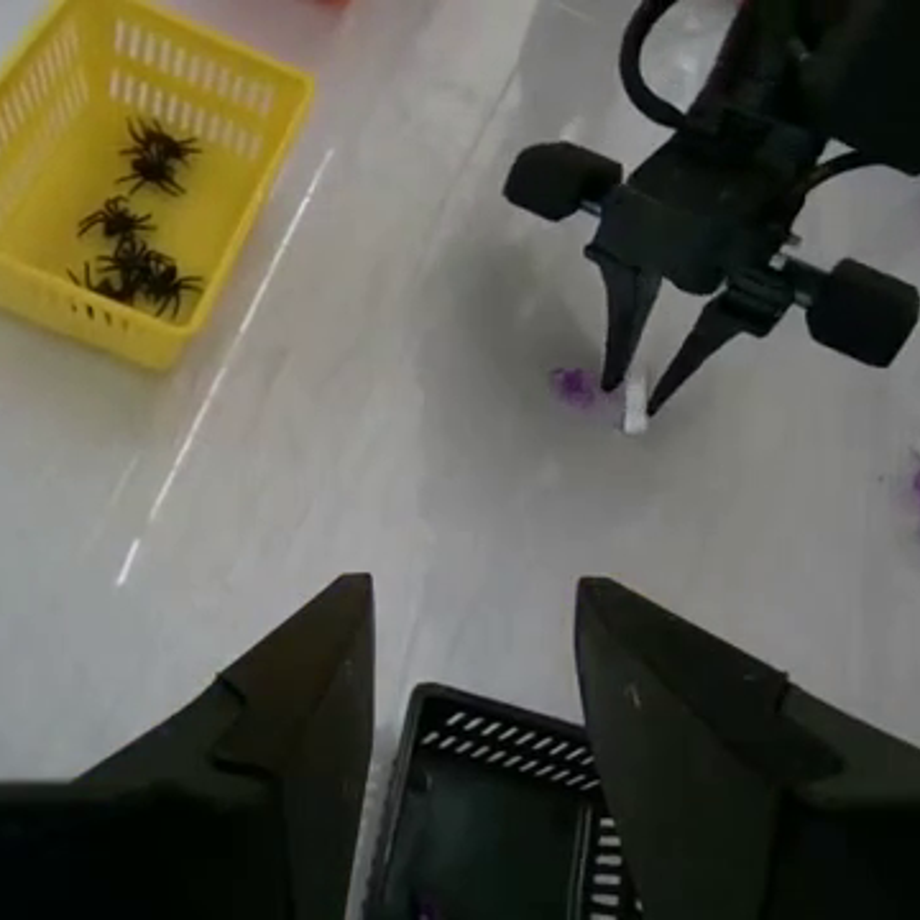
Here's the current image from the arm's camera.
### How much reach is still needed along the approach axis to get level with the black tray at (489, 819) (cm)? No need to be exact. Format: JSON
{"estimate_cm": 16}

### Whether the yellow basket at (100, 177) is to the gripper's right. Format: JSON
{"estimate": false}

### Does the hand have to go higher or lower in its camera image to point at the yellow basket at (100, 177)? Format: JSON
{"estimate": "up"}

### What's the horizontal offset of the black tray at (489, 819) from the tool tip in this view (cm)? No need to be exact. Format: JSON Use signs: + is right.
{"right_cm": 2}

